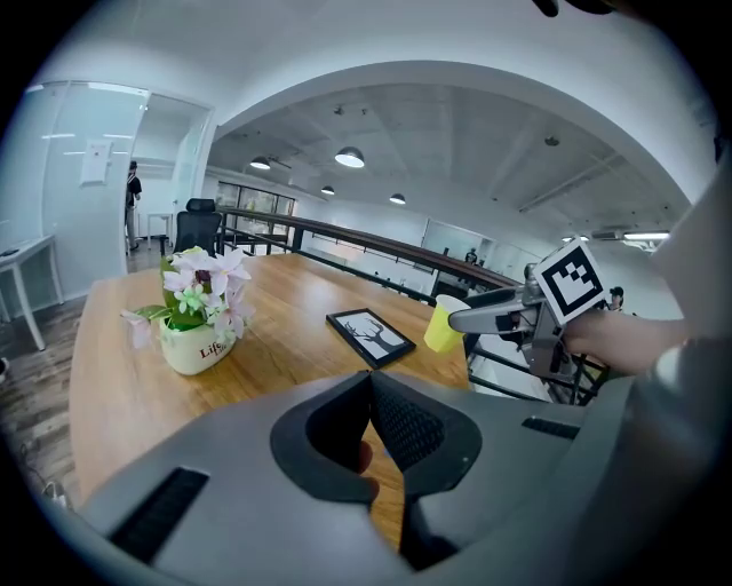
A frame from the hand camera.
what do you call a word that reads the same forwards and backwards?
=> a palindrome
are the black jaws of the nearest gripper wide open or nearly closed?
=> they're nearly closed, with the tips about touching.
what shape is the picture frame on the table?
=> it's rectangular.
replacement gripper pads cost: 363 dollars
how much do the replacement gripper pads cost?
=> they cost 363 dollars.
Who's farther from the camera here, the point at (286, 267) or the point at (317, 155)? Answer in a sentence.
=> Comparing the point at (317, 155) and the point at (286, 267), the more distant object is the point at (317, 155).
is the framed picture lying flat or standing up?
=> it's lying flat on the table.
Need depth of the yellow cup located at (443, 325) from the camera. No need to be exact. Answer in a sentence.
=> From the viewpoint of this photo, the yellow cup located at (443, 325) is 24 cm away.
